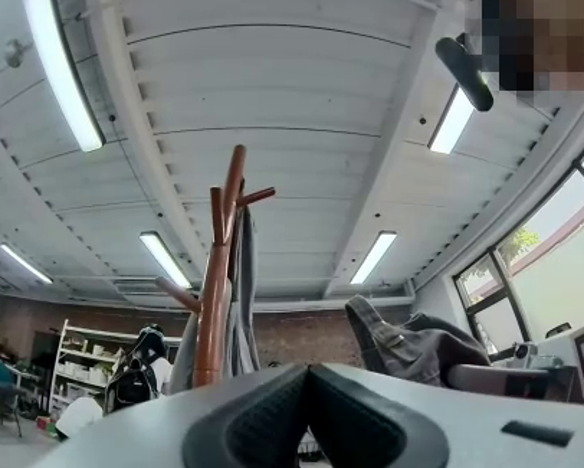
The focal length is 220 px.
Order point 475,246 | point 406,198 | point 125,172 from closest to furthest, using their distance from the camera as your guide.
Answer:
point 125,172 → point 406,198 → point 475,246

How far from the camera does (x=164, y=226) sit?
7.759 feet

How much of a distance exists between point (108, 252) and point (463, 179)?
15.225 ft

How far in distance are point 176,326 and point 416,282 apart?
4.568 metres

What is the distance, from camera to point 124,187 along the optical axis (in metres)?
1.883

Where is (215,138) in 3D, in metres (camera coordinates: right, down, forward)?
(-0.601, -0.747, 1.624)

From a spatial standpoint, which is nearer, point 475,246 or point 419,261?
point 475,246

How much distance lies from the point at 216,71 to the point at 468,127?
202.1 centimetres

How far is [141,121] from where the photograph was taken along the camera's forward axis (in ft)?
4.482

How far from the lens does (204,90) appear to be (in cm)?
132.9

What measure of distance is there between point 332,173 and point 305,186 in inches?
11.17

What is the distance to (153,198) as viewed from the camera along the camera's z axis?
2.026m

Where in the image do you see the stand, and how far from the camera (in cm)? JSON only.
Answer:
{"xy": [222, 282], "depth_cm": 31.3}

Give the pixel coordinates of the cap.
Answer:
(425, 344)

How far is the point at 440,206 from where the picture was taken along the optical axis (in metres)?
2.297

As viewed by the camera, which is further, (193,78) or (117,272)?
(117,272)

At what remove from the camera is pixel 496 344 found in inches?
86.11

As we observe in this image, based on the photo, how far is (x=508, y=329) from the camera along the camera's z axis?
204.3 cm

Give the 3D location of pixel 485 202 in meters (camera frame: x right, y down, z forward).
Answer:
(2.463, -0.484, 2.203)
